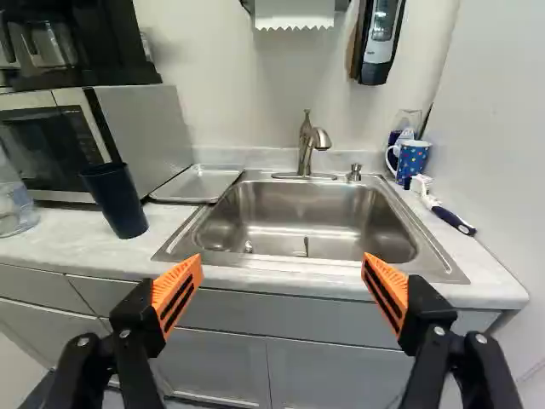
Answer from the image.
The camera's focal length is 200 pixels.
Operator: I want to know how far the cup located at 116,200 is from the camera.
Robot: 40.6 centimeters
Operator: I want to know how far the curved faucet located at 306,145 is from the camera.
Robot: 64.4 centimeters
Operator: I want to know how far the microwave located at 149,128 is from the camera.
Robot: 55.9 centimeters
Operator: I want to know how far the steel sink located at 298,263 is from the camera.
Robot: 38.9 centimeters
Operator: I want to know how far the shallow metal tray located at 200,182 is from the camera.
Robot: 72.5 centimeters
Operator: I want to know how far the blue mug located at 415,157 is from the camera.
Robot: 60.9 centimeters
